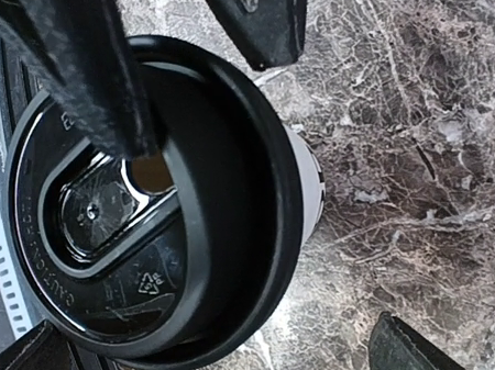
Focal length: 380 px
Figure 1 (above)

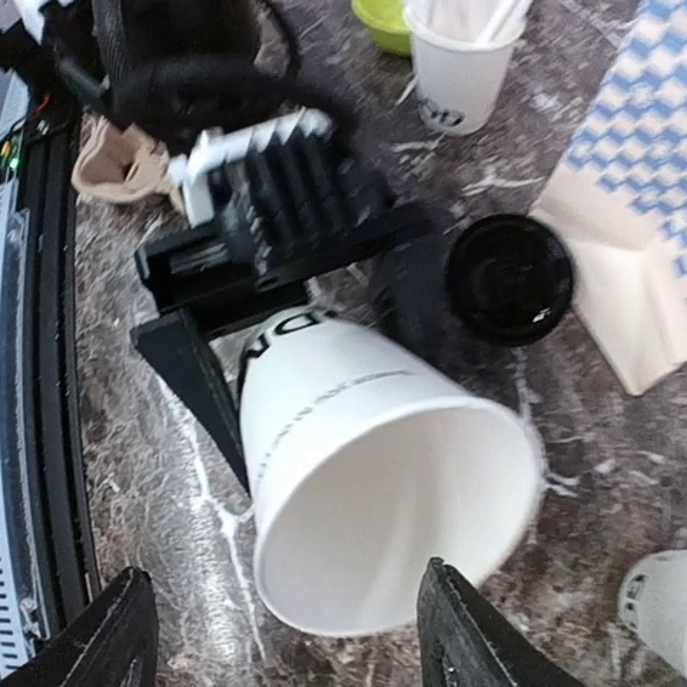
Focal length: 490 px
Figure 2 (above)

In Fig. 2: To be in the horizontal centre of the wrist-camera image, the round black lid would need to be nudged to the left.
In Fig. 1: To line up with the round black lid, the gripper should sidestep left.
